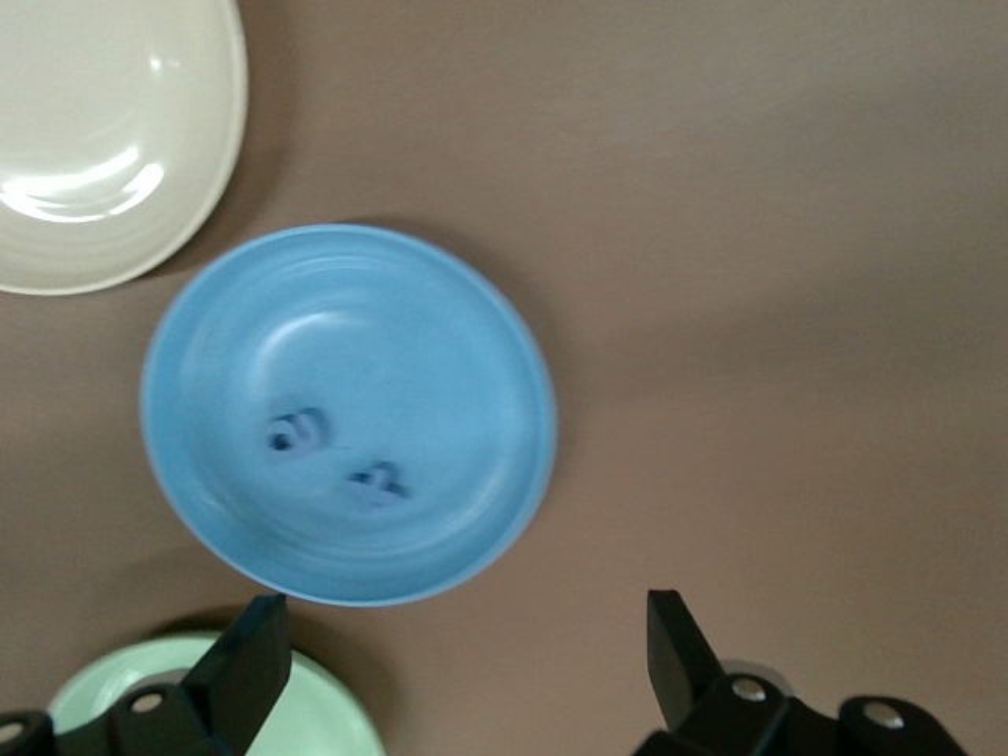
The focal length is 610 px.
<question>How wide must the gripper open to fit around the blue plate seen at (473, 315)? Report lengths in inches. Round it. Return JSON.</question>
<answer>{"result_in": 8}</answer>
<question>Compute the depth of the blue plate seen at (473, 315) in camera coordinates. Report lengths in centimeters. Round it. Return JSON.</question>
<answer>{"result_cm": 30}</answer>
